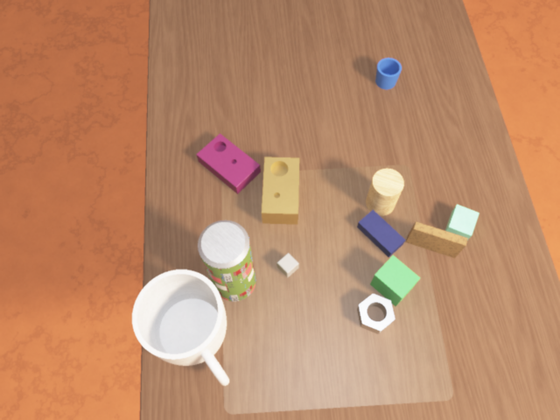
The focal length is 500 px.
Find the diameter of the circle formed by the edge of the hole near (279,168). 0.024 m
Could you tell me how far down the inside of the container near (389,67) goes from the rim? 0.029 m
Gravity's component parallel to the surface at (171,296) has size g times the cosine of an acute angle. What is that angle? 6°
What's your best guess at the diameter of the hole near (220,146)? 0.017 m
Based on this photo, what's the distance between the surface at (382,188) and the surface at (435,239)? 0.089 m
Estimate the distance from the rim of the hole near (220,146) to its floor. 0.009 m
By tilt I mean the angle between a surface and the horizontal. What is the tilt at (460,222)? 0°
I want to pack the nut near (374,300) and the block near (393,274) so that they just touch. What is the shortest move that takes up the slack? 0.005 m
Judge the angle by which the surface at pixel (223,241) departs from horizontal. 0°
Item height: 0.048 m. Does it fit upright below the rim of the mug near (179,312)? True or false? true
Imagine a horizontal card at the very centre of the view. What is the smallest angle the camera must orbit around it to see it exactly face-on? 25°
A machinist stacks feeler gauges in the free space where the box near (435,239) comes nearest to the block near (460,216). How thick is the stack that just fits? 0.018 m
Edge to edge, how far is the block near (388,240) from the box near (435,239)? 0.005 m
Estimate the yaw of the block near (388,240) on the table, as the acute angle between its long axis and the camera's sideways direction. 48°
